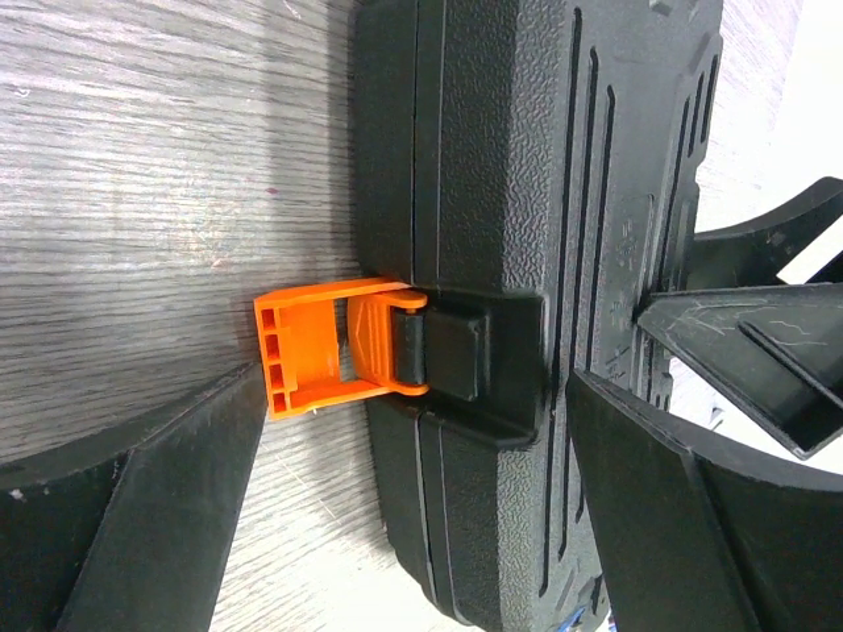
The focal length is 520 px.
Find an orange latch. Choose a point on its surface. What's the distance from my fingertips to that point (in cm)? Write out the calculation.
Where the fingertips would meet: at (414, 377), depth ≈ 14.9 cm
Orange latch: at (297, 316), depth ≈ 14.9 cm
Forward = object depth - fingertip depth = 14.9 - 14.9 = 0.0 cm
Right of the fingertips ≈ -3.4 cm
Down from the fingertips ≈ -1.7 cm
Distance = √(forward² + right² + down²) = √(0.0² + (-3.4)² + (-1.7)²) = 3.8 cm
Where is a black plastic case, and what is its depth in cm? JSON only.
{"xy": [531, 132], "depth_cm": 11.9}
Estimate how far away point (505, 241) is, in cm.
12.6
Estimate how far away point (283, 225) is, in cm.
14.8
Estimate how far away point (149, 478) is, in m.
0.086
